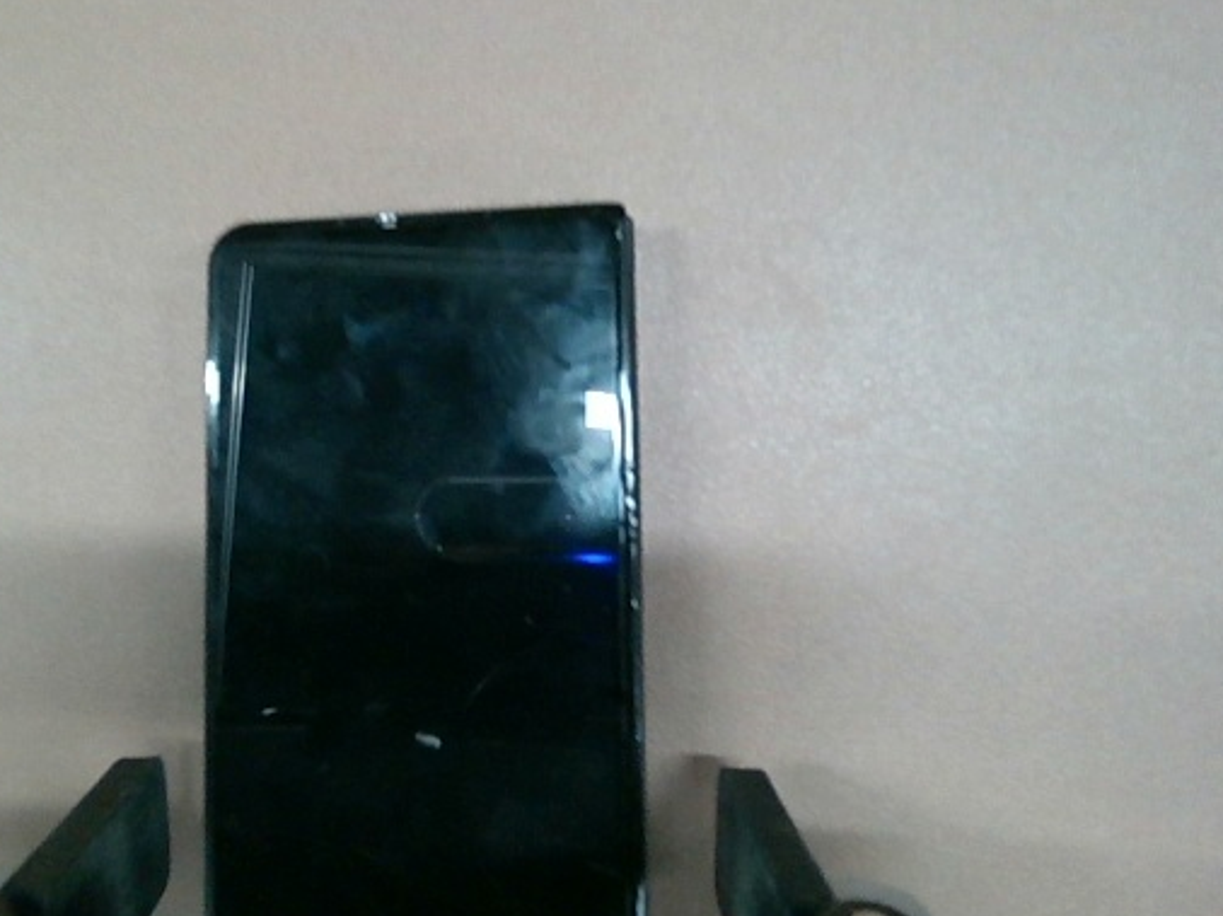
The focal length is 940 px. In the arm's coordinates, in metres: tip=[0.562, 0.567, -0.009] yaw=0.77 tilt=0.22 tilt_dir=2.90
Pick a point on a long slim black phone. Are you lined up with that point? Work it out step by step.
Long slim black phone: at (426, 813)
Where the gripper would land: (449, 784)
Offset right in the image ≈ 0.001 m
Offset up in the image ≈ 0.003 m
Image right, in the arm's axes = (cos(yaw), sin(yaw)) = (cos(0.77), sin(0.77)) = (0.718, 0.696)
Image up, in the arm's axes = (-sin(yaw), cos(yaw)) = (-0.696, 0.718)
Move = offset right × image right + offset up × image up = 0.001 × (0.718, 0.696) + 0.003 × (-0.696, 0.718) = (-0.001, 0.003) m
New position = tip + move = (0.562, 0.567) + (-0.001, 0.003) = (0.561, 0.570) m
Distance to move = √((-0.001)² + 0.003²) = 0.003 m
Lined up (within 0.02 m)? 0.003 < 0.02, so yes
